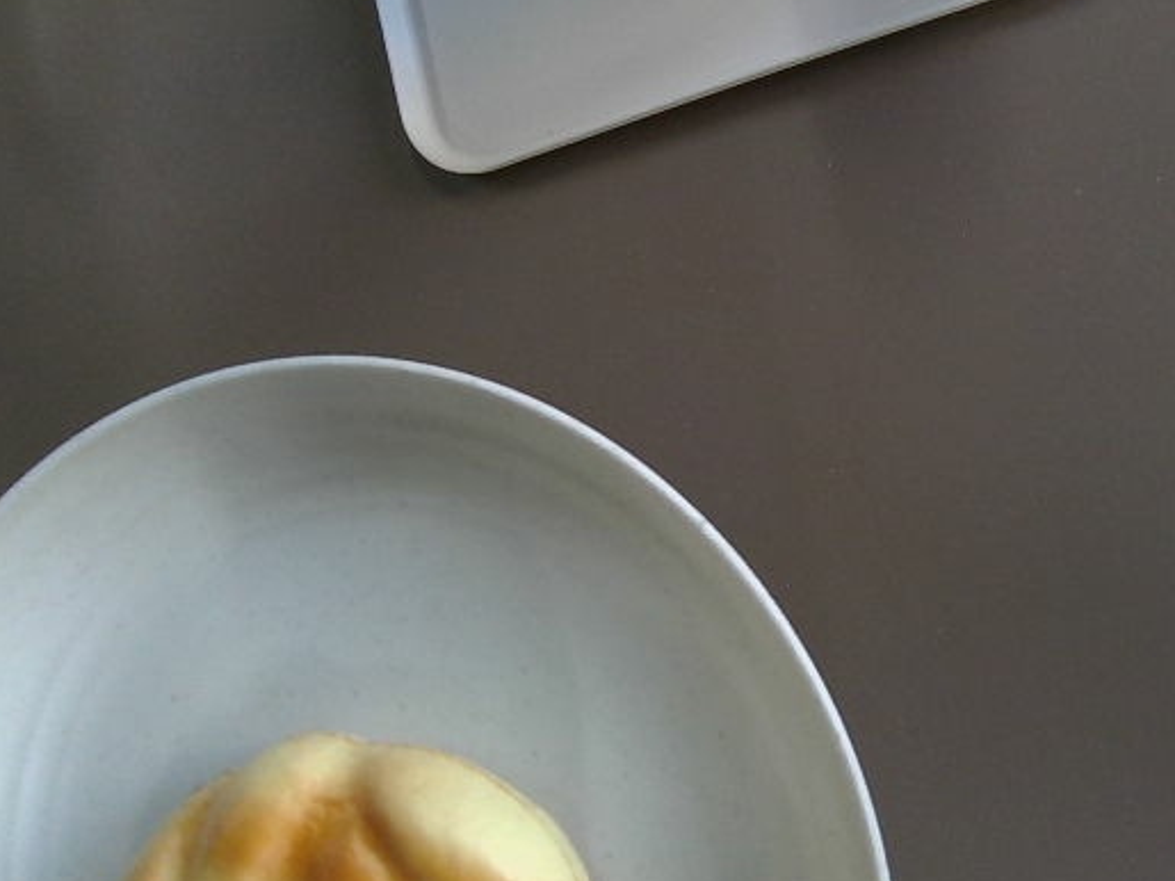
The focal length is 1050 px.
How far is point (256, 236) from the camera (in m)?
0.489
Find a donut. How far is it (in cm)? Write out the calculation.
Location: (404, 850)
Opposite edges: (140, 859), (578, 859)
Apparent size = 578 - 140 = 438 px
True size: about 7.9 cm
Distance = focal length * true size / apparent size = 1050 * 7.9 / 438 = 18.9 cm
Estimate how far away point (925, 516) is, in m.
0.401
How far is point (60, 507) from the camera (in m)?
0.195
